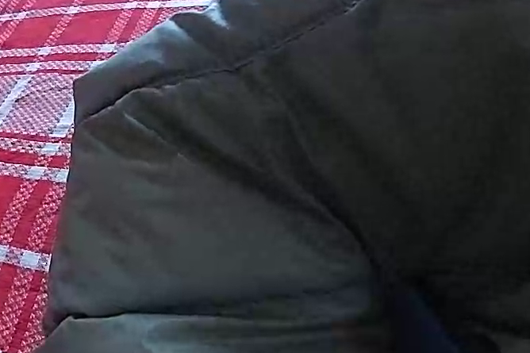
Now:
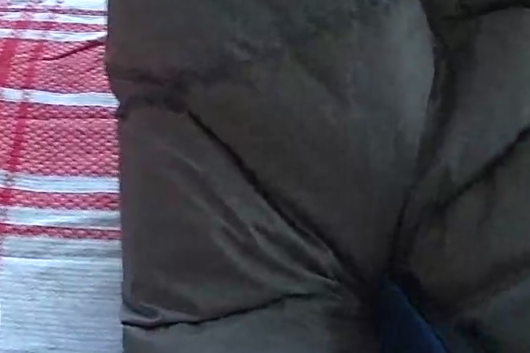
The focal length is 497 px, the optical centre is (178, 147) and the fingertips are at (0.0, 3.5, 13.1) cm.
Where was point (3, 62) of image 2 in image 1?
[29, 213]
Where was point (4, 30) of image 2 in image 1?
[38, 169]
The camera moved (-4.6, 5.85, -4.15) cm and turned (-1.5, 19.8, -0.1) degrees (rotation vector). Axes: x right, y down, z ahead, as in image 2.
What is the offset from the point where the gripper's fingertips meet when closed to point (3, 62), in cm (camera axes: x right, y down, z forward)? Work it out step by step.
Match in image 1: (29, 213)
Lens distortion: small
Without the rotation = (29, 213) rotated by (1.5, -19.8, 0.1) degrees = (-189, 210)
Shift in x = -189 − 3 = -192 px
Pixels from centre = -189 − 178 = -367 px
Depth = (focal length × move right − pixels from centre × move ahead) ÷ shift = (497 × (-4.6) − (-367) × (-4.15)) ÷ (-192) = (-2286.2 − 1523.05) ÷ (-192) = -3809.25 ÷ (-192) = 19.8 cm
Right of the camera ≈ -7.4 cm
Down from the camera ≈ -3.6 cm
Offset = (right, down, depth) − fingertips = (-7.4, -3.6, 19.8) − (0.0, 3.5, 13.1) = (-7.4, -7.1, 6.7) cm
Is that point where the fingertips would close? no
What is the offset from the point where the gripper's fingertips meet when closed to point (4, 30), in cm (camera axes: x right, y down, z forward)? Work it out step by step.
Match in image 1: (38, 169)
Lens distortion: large, but it mostly cancels out here
Without the rotation = (38, 169) rotated by (1.5, -19.8, 0.1) degrees = (-177, 158)
Shift in x = -177 − 4 = -181 px
Pixels from centre = -177 − 178 = -355 px
Depth = (focal length × move right − pixels from centre × move ahead) ÷ shift = (497 × (-4.6) − (-355) × (-4.15)) ÷ (-181) = (-2286.2 − 1473.25) ÷ (-181) = -3759.45 ÷ (-181) = 20.8 cm
Right of the camera ≈ -7.8 cm
Down from the camera ≈ -5.2 cm
Offset = (right, down, depth) − fingertips = (-7.8, -5.2, 20.8) − (0.0, 3.5, 13.1) = (-7.8, -8.7, 7.7) cm
Is that point where the fingertips would close? no
